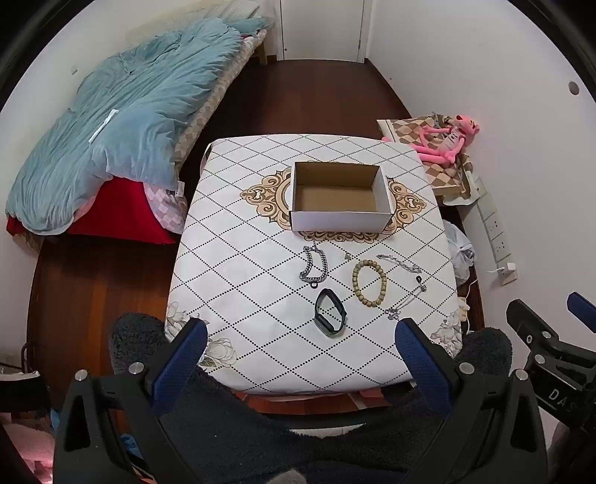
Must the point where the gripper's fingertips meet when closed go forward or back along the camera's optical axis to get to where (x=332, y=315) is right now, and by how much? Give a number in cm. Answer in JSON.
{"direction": "forward", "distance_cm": 23.9}

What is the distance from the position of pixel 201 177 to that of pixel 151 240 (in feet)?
1.256

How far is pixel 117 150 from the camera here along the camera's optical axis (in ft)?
1.262

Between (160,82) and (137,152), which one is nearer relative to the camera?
(137,152)

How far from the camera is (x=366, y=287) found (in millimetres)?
388

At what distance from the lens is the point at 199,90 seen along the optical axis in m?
0.591

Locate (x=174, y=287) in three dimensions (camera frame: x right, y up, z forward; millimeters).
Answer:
(-239, -67, 387)

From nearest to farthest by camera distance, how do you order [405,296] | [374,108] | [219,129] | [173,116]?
[405,296] → [173,116] → [219,129] → [374,108]

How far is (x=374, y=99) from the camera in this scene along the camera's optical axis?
142.4cm

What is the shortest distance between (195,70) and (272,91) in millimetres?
1060

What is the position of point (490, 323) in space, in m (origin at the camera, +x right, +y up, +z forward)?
(0.747, -0.278, 0.631)

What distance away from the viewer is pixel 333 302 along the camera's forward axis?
37.4 cm

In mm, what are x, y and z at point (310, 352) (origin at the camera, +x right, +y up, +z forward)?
(17, -162, 345)

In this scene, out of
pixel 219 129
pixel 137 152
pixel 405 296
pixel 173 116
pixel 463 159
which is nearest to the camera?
pixel 405 296

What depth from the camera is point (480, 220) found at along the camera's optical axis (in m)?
0.716

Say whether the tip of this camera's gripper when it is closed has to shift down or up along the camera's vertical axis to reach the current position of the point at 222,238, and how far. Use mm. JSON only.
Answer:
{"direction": "up", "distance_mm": 64}

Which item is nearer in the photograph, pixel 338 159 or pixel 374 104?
pixel 338 159

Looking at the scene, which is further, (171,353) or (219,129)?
(219,129)

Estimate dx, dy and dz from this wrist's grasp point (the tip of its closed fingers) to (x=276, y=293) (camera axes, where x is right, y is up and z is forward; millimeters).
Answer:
(-39, -36, 256)

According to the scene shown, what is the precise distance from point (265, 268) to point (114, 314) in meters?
0.919

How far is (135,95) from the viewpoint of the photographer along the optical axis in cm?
59.5

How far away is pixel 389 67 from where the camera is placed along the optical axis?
1.319 m

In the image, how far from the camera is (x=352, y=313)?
370mm

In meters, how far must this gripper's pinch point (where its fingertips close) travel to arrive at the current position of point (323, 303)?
0.256

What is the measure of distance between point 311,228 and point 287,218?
0.058 metres

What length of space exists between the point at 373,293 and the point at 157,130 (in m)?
0.628

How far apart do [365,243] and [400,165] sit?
25.7 centimetres
